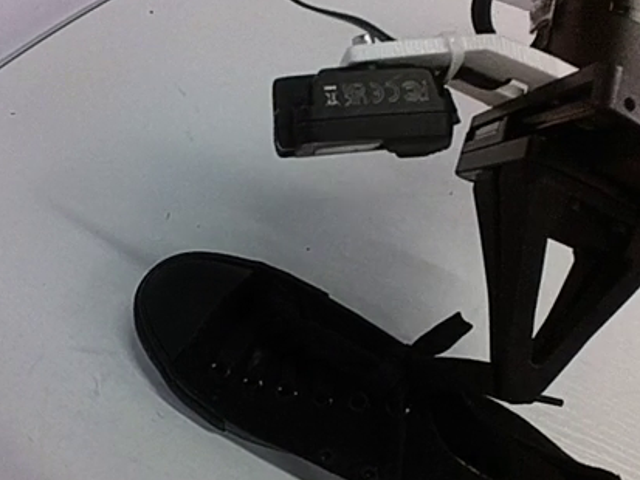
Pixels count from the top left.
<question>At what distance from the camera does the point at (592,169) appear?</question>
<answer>Approximately 14.8 cm.</answer>
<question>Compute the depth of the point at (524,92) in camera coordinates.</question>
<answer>Approximately 16.1 cm.</answer>
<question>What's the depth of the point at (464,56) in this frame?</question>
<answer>Approximately 14.6 cm.</answer>
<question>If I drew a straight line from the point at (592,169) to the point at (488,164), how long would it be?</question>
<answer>Approximately 3.7 cm.</answer>
